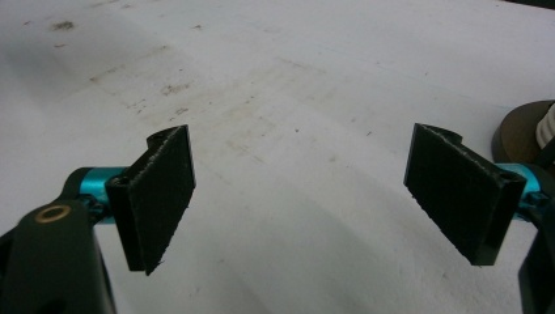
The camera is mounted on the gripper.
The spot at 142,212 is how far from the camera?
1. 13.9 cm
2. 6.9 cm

2

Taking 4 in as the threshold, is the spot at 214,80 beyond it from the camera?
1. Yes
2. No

1

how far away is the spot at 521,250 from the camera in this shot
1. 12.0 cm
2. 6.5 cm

1

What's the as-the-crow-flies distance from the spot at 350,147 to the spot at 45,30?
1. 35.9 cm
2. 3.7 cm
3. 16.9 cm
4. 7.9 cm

1

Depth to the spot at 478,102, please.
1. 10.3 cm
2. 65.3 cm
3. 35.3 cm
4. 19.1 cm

4

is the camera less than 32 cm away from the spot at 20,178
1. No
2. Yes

2

